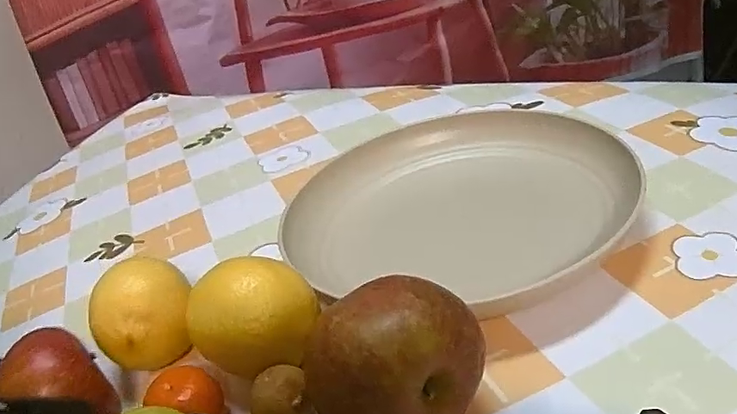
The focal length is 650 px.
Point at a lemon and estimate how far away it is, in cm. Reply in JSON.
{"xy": [250, 315], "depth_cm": 26.4}
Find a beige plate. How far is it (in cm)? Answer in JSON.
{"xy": [495, 206], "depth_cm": 36.5}
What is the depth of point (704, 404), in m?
0.229
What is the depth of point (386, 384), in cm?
21.2
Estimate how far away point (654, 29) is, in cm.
118.9
